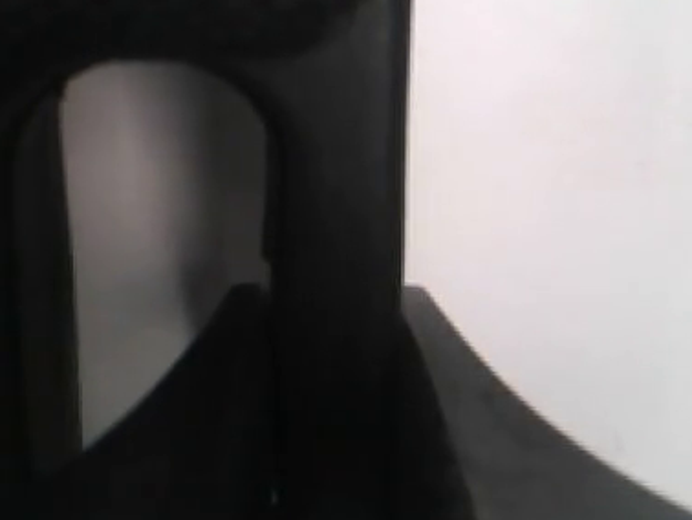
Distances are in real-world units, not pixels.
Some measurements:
The straight-line distance between pixel <167, 237> and pixel <96, 407> is 3.0 cm.
The straight-line distance between pixel <573, 4> and pixel <630, 310> is 5.4 cm.
The straight-line distance between pixel <226, 361> and pixel <85, 6> is 4.1 cm.
Between pixel <85, 6> and pixel <158, 132>, the one that comes first in depth is pixel <85, 6>.
